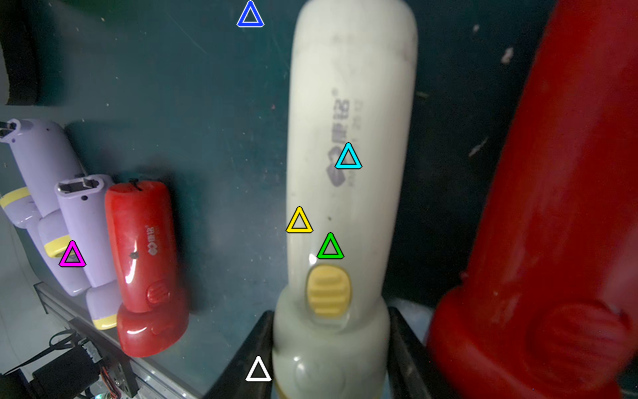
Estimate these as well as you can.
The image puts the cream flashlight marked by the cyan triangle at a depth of 2.3 inches.
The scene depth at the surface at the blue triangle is 4.2 inches.
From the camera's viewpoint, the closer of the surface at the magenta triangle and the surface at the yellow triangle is the surface at the yellow triangle.
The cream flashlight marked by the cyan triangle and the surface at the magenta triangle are 11.6 inches apart.
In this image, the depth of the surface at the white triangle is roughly 3.0 inches.
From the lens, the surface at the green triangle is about 2.5 inches away.
